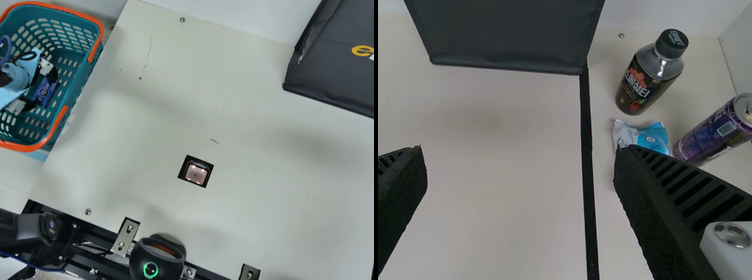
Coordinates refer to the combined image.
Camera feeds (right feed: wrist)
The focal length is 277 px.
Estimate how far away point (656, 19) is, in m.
0.577
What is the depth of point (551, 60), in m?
0.508
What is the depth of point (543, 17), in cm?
42.2
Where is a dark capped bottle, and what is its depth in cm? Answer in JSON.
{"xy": [642, 83], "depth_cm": 42.6}
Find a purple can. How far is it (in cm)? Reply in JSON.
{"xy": [711, 138], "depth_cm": 39.7}
